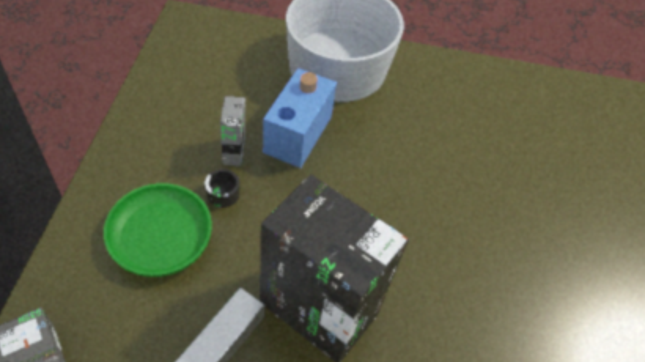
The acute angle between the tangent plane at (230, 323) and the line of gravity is 90°.
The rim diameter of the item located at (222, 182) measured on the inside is 27 millimeters.
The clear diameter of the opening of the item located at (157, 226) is 92 millimeters.
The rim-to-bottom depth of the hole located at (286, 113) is 15 millimeters.
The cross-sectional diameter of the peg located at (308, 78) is 17 millimeters.
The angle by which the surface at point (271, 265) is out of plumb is 0°.
